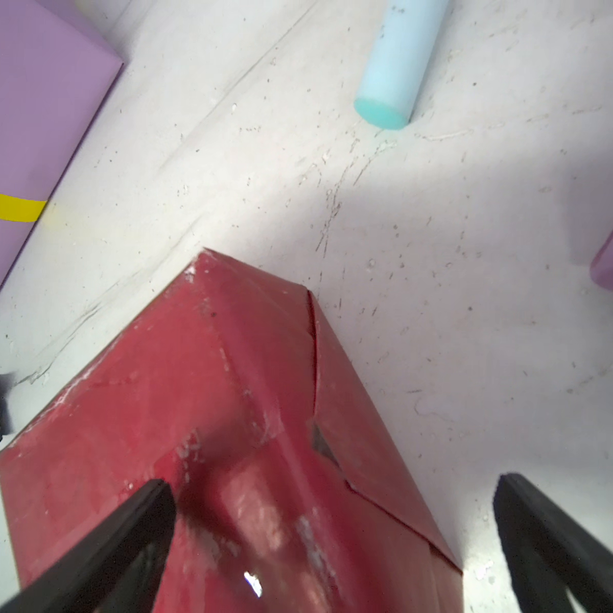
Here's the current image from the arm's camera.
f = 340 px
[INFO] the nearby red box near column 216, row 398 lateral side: left
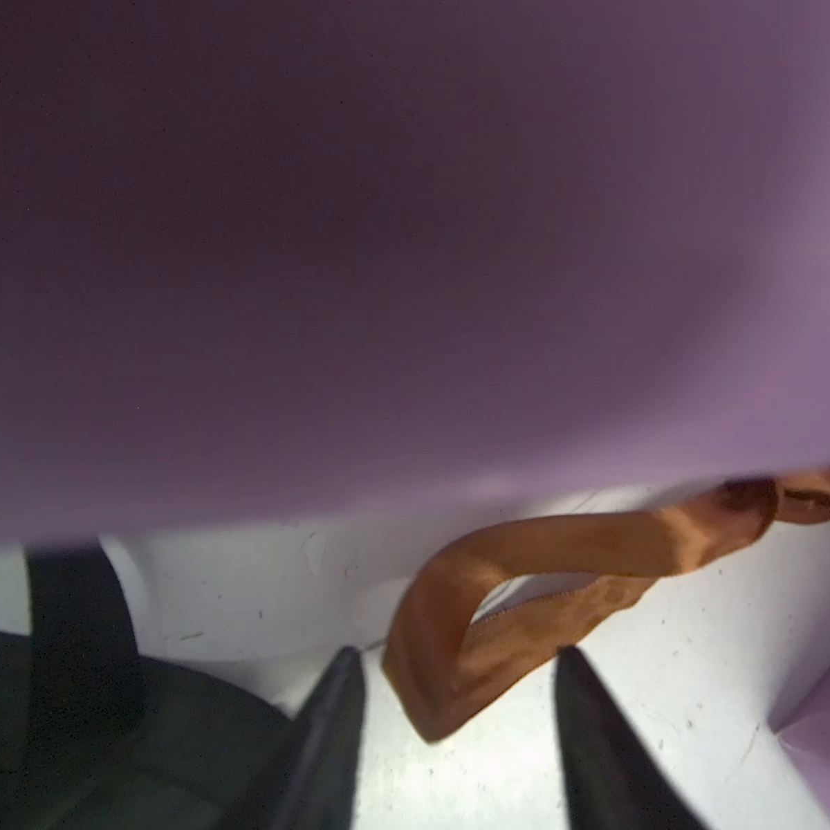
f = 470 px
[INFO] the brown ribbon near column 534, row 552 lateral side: right
